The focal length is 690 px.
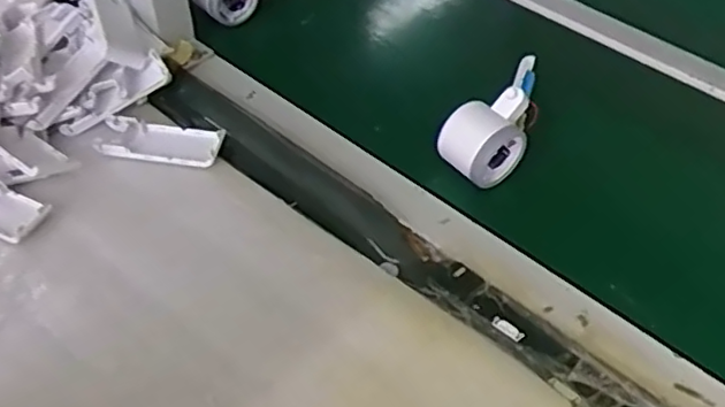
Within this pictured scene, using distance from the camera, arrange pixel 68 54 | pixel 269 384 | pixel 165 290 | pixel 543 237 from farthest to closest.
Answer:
pixel 543 237 > pixel 68 54 > pixel 165 290 > pixel 269 384

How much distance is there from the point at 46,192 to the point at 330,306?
0.835 feet

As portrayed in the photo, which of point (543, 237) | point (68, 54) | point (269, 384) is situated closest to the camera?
point (269, 384)

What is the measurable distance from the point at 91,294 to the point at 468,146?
0.32m

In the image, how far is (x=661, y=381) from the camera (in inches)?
18.77

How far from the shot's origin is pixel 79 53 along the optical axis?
24.33 inches

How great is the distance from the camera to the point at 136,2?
0.68m

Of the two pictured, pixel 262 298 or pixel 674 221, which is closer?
pixel 262 298

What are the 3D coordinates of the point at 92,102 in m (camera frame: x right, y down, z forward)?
(-0.231, -0.086, 0.594)

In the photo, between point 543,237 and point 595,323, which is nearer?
point 595,323

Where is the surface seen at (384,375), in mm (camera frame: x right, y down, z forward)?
(15, 112, 452)

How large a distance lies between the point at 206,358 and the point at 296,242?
0.11 meters

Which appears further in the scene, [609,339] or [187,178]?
[187,178]

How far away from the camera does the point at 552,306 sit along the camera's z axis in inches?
20.31

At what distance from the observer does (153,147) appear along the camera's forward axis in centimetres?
58.7

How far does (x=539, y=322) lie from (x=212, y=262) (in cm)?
25.0

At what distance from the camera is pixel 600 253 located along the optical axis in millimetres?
777

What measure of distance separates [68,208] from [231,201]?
5.07 inches

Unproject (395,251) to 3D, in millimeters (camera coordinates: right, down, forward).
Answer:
(26, 37, 540)

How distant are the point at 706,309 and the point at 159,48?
2.086 feet

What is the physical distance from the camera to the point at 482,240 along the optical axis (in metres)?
0.55

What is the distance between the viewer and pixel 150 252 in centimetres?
54.3

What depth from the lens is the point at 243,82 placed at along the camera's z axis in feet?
2.18
